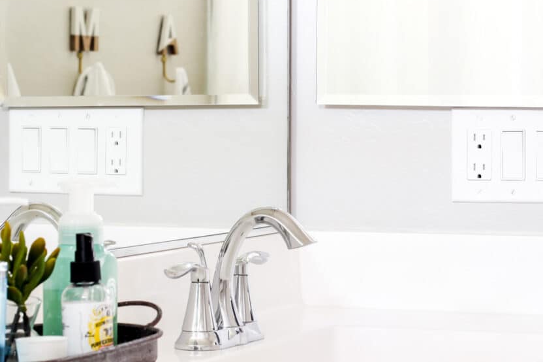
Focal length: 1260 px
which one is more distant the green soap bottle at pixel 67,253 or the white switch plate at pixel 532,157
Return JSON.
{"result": "white switch plate"}

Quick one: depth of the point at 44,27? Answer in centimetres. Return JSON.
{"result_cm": 134}

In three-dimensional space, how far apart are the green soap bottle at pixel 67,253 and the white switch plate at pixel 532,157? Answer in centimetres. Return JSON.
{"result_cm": 67}

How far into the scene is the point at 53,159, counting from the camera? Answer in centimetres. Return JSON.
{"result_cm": 134}

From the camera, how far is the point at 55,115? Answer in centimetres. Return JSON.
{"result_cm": 135}

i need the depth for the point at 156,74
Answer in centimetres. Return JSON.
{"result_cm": 154}

